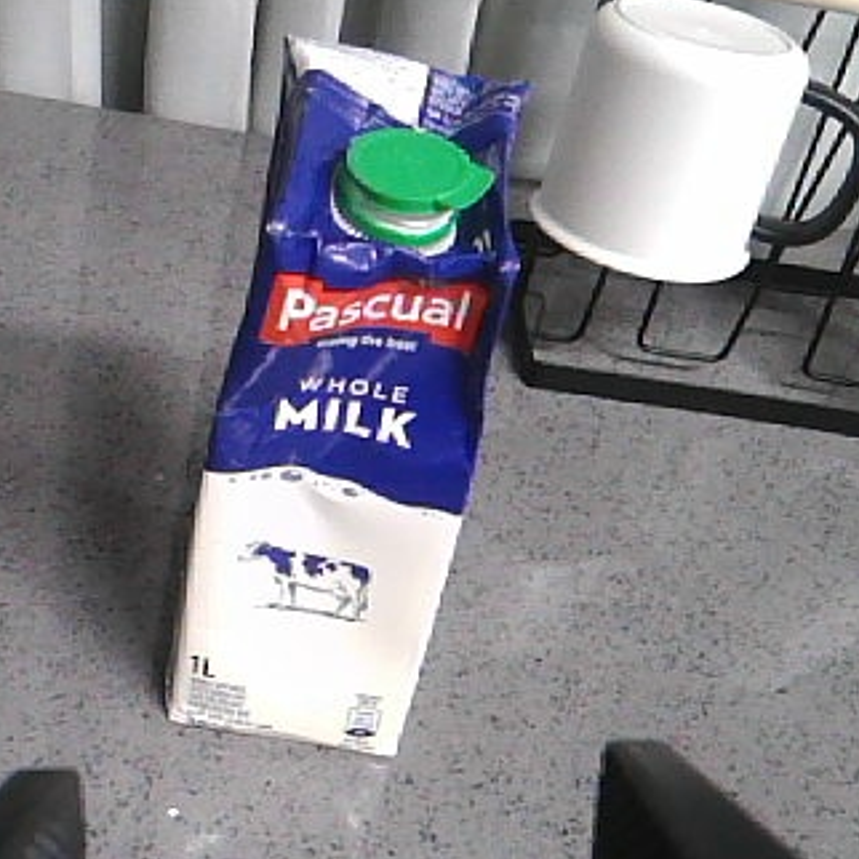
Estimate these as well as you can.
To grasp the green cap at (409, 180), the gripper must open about 0.03 m.
